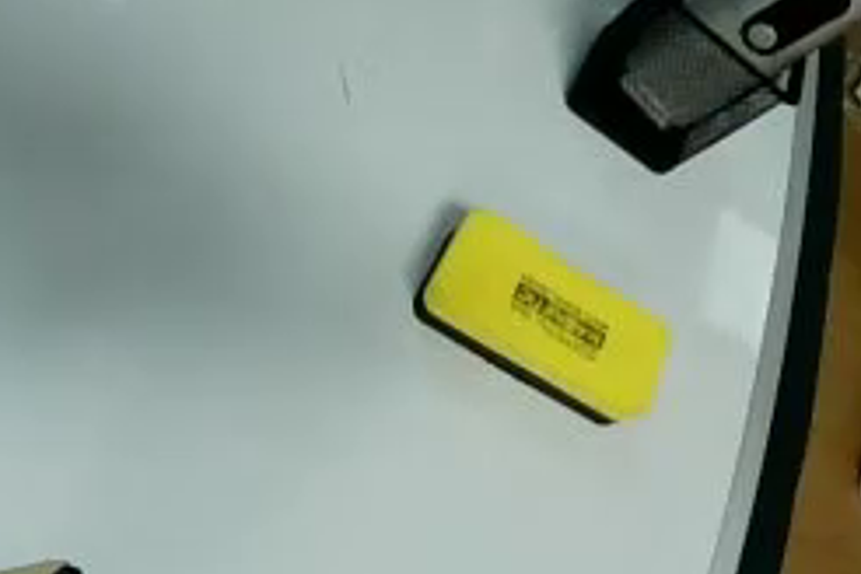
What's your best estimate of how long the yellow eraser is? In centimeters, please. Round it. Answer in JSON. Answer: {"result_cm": 11}
